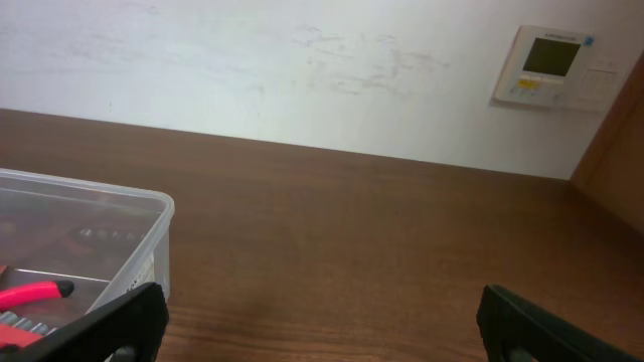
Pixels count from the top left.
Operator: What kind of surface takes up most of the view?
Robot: It is a dark brown surface that looks like wood, next to a white wall.
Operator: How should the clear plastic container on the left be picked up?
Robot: Grip it firmly by its rim or side wall and keep it level so that nothing inside spills out.
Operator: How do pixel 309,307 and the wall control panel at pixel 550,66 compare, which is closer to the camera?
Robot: Pixel 309,307.
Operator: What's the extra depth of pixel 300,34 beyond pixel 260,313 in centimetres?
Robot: 24.7 cm.
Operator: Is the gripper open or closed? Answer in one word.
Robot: Open
